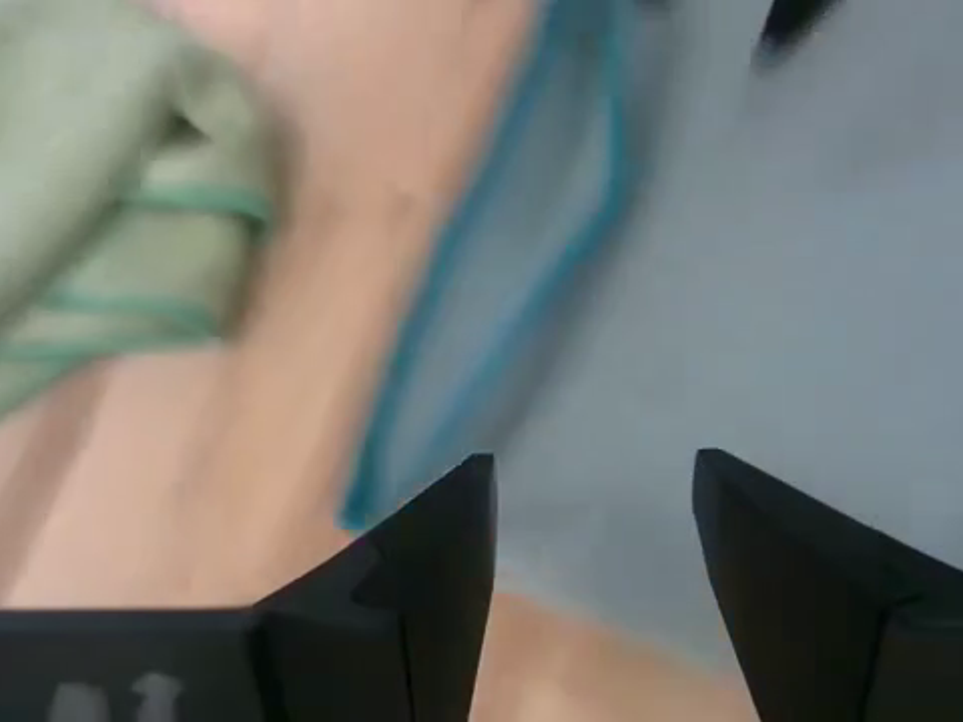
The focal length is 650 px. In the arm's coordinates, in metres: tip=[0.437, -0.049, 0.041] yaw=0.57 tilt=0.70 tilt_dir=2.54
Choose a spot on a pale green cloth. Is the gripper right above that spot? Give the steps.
Pale green cloth: pixel (77, 139)
Going straight down, the gripper lands at: (636, 501)
Gap right in the picture ≈ -0.171 m
Gap up in the picture ≈ 0.117 m
Picture right, in the arm's axes = (cos(yaw), sin(yaw)) = (cos(0.57), sin(0.57)) = (0.842, 0.540)
Picture up, in the arm's axes = (-sin(yaw), cos(yaw)) = (-0.540, 0.842)
Move = gap right × picture right + gap up × picture up = -0.171 × (0.842, 0.540) + 0.117 × (-0.540, 0.842) = (-0.207, 0.006) m
Target = tip + move = (0.437, -0.049) + (-0.207, 0.006) = (0.230, -0.043) m
Length of the move = √((-0.207)² + 0.006²) = 0.207 m
Lined up (within 0.02 m)? 0.207 ≥ 0.02, so no
